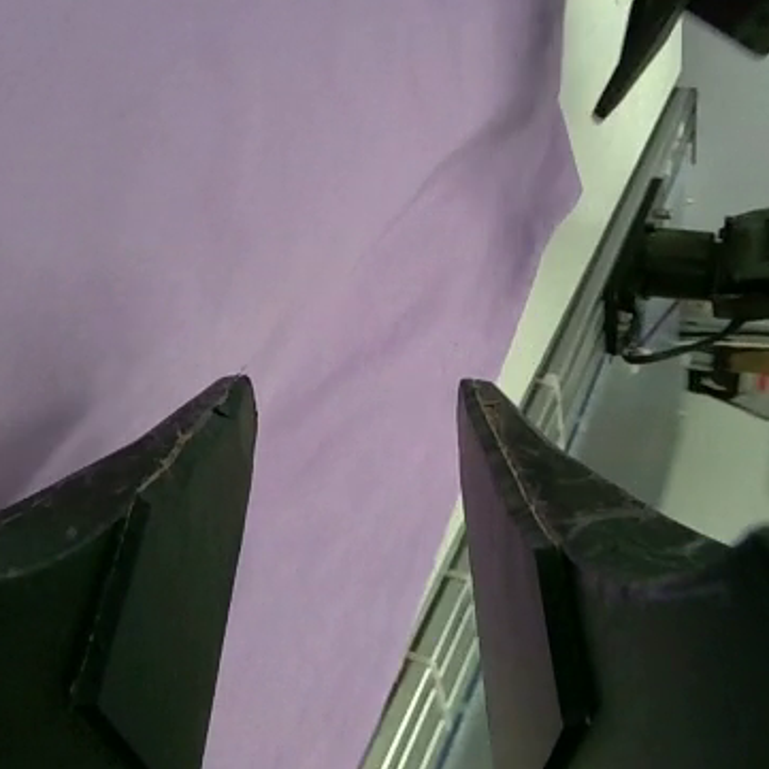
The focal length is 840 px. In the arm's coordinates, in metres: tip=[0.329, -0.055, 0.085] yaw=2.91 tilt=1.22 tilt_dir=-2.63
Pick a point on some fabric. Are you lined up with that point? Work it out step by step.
Fabric: at (211, 124)
Where the gripper would land if it went straight down: (65, 352)
Gap right in the picture: about 0.046 m
Gap up in the picture: about 0.049 m
Picture right, in the arm's axes = (cos(yaw), sin(yaw)) = (cos(2.91), sin(2.91)) = (-0.973, 0.230)
Picture up, in the arm's axes = (-sin(yaw), cos(yaw)) = (-0.230, -0.973)
Move = gap right * picture right + gap up * picture up = 0.046 * (-0.973, 0.230) + 0.049 * (-0.230, -0.973) = (-0.056, -0.037) m
Target = tip + move = (0.329, -0.055) + (-0.056, -0.037) = (0.273, -0.092) m
Distance to move = sqrt((-0.056)^2 + (-0.037)^2) = 0.067 m
Lined up (within 0.02 m)? 0.067 >= 0.02, so no
